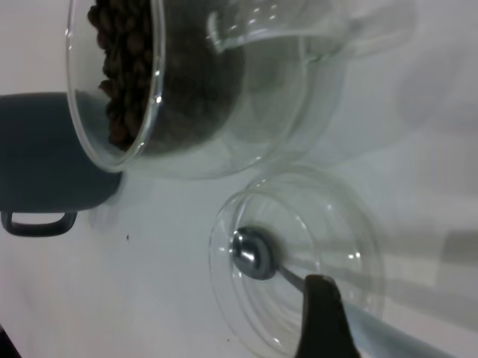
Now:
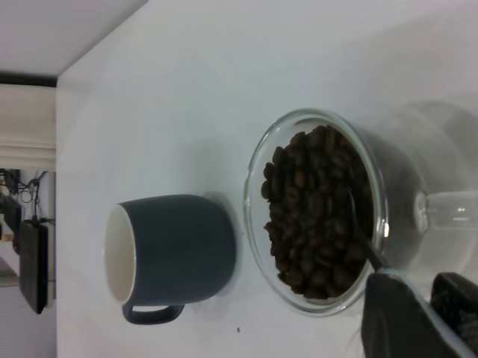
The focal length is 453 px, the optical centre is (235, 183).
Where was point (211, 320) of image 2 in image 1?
[105, 232]
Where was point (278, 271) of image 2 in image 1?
[109, 133]
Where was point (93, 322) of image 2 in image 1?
[10, 255]
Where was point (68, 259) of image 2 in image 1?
out of view
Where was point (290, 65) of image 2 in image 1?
out of view
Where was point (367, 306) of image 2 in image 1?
on the gripper
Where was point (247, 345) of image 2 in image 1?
[135, 252]
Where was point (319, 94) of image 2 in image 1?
out of view
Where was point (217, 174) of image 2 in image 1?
hidden
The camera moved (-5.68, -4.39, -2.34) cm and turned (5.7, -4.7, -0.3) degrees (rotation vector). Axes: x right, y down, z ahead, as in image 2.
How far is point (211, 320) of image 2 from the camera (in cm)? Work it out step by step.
Same point in image 1: (105, 232)
Lens distortion: small
Corrected for the turn = (105, 232) rotated by (-5.7, 4.7, 0.3) degrees = (142, 276)
Parallax in x = 142 - 211 = -69 px
Pixels from centre = 142 - 235 = -93 px
Depth = (focal length * move right - pixels from centre * move ahead) / parallax = (453 * (-5.68) - (-93) * (-2.34)) / (-69) = (-2573.04 - 217.62) / (-69) = -2790.66 / (-69) = 40.4 cm
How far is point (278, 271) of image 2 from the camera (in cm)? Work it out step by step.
Same point in image 1: (109, 133)
Lens distortion: small
Corrected for the turn = (109, 133) rotated by (-5.7, 4.7, 0.3) degrees = (149, 178)
Parallax in x = 149 - 278 = -129 px
Pixels from centre = 149 - 235 = -86 px
Depth = (focal length * move right - pixels from centre * move ahead) / parallax = (453 * (-5.68) - (-86) * (-2.34)) / (-129) = (-2573.04 - 201.24) / (-129) = -2774.28 / (-129) = 21.5 cm
